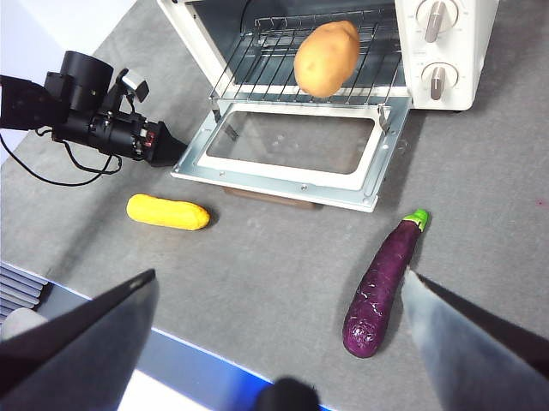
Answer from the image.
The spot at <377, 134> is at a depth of 47.0 cm.
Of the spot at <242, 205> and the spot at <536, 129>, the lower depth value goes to the spot at <536, 129>.
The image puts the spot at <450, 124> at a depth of 47.7 cm.
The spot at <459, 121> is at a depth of 47.4 cm.
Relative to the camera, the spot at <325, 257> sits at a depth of 44.1 cm.
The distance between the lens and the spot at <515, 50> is 49.9 cm.
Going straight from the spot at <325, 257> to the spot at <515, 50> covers 36.5 cm.
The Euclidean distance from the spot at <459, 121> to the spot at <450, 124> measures 1.0 cm.
